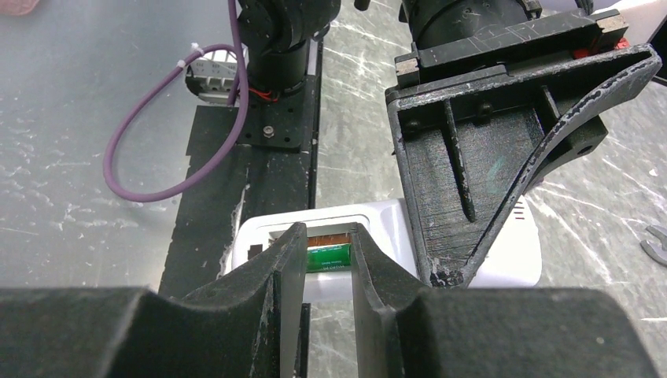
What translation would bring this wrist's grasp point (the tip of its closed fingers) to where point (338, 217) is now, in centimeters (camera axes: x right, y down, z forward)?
(0.5, -0.4, 1.4)

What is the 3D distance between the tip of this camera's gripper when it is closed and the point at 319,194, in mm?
200

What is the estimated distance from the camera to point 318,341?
0.929ft

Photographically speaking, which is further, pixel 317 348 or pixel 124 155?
pixel 124 155

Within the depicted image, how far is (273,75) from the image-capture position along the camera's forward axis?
35.7 cm

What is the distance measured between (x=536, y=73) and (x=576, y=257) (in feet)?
1.021

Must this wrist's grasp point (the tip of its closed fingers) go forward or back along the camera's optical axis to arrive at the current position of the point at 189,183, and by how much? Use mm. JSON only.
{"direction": "forward", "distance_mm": 119}

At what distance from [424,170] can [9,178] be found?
36.9cm

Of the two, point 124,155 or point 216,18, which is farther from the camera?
point 216,18

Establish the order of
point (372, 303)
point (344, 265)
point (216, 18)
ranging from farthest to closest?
point (216, 18) → point (344, 265) → point (372, 303)

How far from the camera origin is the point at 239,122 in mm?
286

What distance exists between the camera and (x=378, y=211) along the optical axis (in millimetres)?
156

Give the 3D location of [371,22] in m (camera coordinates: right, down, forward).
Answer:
(0.046, -0.239, 0.493)

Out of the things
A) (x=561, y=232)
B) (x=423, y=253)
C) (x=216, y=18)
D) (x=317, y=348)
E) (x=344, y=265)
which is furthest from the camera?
(x=216, y=18)

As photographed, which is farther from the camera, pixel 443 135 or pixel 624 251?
pixel 624 251

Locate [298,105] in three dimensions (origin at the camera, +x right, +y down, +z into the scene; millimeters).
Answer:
(-46, -92, 385)

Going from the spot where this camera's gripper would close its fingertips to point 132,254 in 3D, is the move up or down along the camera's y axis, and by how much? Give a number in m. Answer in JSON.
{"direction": "down", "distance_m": 0.038}

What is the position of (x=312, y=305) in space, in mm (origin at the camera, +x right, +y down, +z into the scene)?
(-23, 103, 296)

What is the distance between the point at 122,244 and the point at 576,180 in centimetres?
49.2

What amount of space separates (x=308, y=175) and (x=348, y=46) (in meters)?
0.210

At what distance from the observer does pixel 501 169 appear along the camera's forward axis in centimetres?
13.7

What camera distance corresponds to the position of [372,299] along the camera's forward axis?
0.229 feet

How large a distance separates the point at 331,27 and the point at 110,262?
388mm

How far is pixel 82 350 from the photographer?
1.19 inches

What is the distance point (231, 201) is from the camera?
323 mm

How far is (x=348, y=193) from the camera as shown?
13.92 inches
